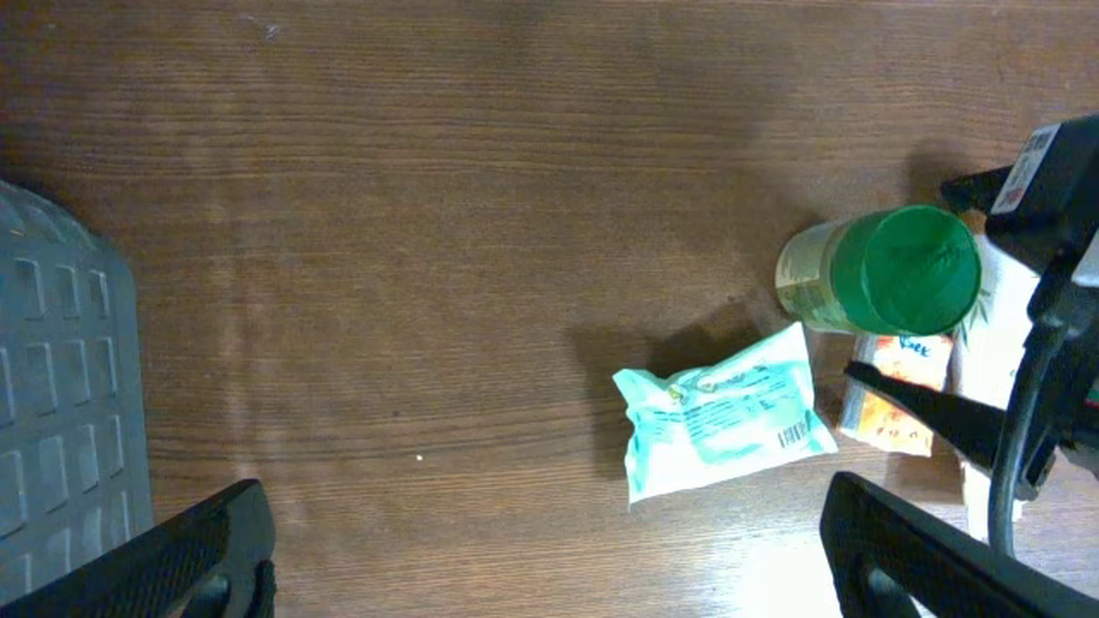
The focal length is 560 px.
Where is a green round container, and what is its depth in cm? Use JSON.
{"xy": [880, 272], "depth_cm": 27.0}
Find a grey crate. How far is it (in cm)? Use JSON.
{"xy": [74, 457], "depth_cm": 23.2}
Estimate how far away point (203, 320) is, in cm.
31.0
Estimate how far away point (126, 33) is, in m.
0.30
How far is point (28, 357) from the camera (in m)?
0.21
